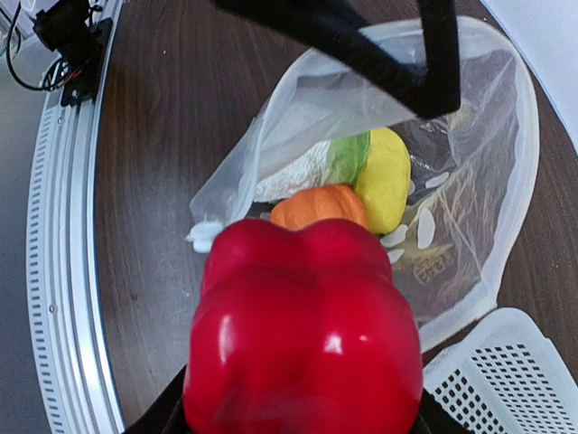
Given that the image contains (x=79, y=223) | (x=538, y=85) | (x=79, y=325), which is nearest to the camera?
(x=79, y=325)

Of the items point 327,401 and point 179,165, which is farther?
point 179,165

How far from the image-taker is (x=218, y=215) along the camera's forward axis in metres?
0.318

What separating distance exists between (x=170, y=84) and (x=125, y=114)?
7.3 centimetres

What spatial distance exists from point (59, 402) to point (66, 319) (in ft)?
0.374

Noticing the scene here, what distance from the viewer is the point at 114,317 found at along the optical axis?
0.287 metres

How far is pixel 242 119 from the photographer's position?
13.77 inches

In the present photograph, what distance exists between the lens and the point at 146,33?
1.328ft

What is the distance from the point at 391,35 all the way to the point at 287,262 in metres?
0.070

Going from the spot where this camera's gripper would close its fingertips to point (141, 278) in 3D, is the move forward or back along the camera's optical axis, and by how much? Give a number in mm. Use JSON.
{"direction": "forward", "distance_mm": 208}

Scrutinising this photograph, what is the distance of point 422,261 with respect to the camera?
0.290 metres

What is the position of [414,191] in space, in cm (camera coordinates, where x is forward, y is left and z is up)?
(31.1, -12.9, 2.6)

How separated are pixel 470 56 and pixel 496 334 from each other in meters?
0.233

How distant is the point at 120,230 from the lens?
0.315 metres

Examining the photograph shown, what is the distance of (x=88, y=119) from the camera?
0.359 m

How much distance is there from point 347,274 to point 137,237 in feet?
1.020

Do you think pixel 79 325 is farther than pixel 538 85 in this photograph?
No

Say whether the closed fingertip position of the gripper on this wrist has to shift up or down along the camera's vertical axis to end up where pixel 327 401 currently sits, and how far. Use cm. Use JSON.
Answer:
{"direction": "up", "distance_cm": 1.7}

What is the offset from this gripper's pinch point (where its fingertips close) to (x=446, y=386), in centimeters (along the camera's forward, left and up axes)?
(16.5, -15.8, -12.4)

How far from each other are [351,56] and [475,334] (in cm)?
20.4

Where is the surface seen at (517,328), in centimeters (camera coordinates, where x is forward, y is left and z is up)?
(18.3, -17.4, -8.8)

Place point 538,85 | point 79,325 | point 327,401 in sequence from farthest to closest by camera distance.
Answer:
1. point 538,85
2. point 79,325
3. point 327,401

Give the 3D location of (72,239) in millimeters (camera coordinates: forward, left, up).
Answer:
(311, 274, -30)

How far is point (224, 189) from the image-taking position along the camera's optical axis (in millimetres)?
326

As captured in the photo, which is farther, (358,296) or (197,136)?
(197,136)

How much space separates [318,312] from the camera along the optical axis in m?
0.057

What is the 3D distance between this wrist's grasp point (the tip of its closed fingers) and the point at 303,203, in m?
0.151
